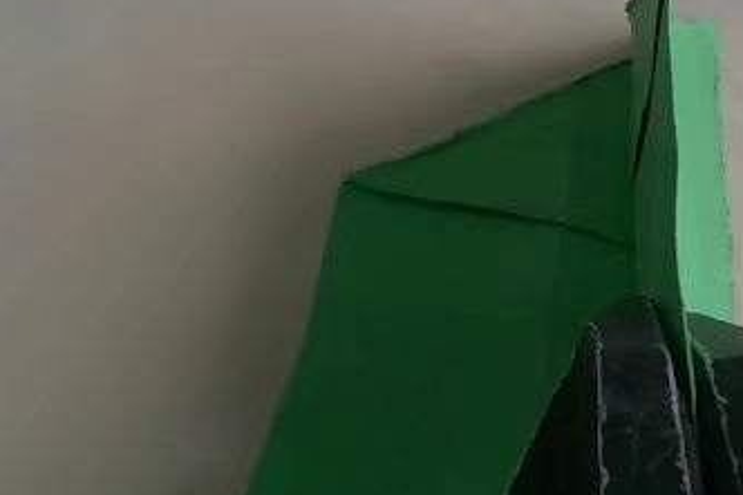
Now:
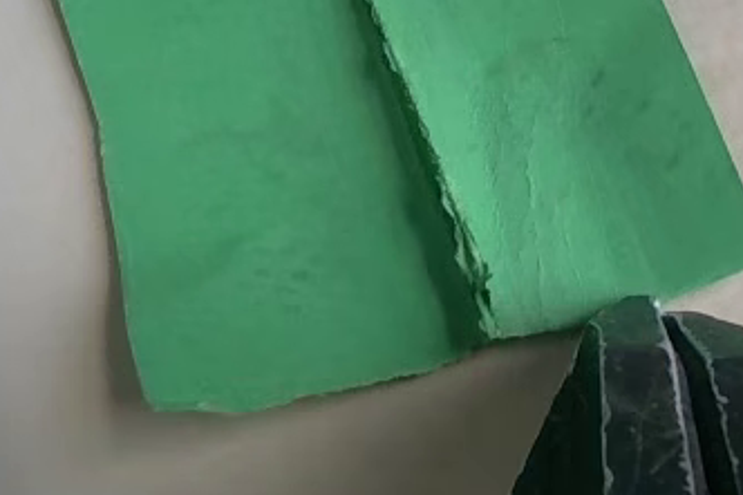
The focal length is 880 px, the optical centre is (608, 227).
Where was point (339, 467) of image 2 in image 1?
out of view
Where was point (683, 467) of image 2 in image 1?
on the gripper
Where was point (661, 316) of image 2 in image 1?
on the gripper
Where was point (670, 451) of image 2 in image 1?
on the gripper
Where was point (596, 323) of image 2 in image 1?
on the gripper
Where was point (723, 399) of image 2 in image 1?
on the gripper
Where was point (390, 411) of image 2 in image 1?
out of view
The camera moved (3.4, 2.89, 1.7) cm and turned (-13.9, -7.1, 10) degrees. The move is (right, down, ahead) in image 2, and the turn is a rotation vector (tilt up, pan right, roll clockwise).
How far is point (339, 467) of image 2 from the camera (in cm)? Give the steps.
Match in image 1: out of view, so can't triangulate
Depth: about 9.9 cm
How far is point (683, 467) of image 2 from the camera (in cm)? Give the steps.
Match in image 1: it moves with the camera, so can't triangulate
Depth: about 6.5 cm
